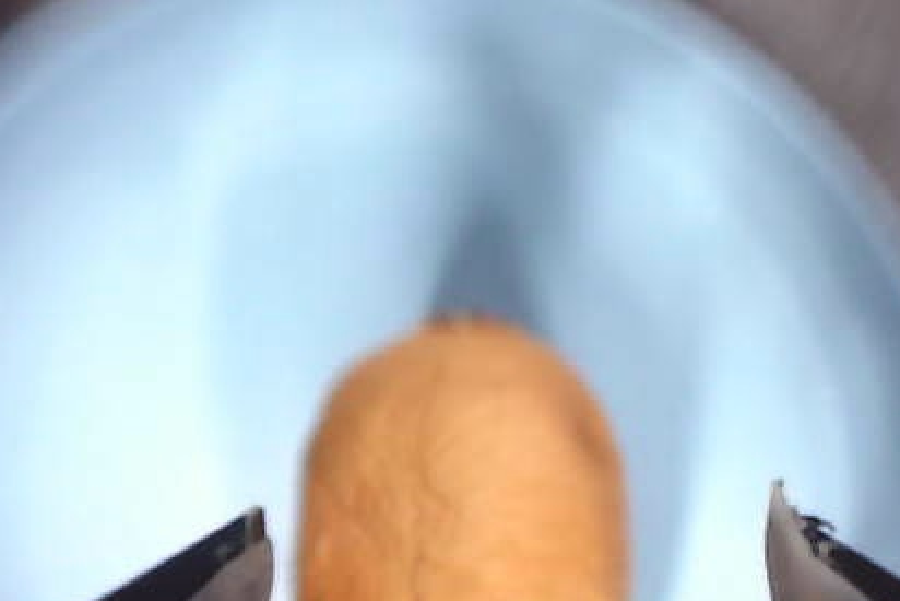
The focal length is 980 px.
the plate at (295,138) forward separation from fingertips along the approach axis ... 62 mm
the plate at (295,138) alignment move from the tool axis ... 40 mm to the left, 43 mm up
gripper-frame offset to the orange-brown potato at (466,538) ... 8 mm to the left, 1 mm down, 0 mm forward
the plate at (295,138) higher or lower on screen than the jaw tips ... higher
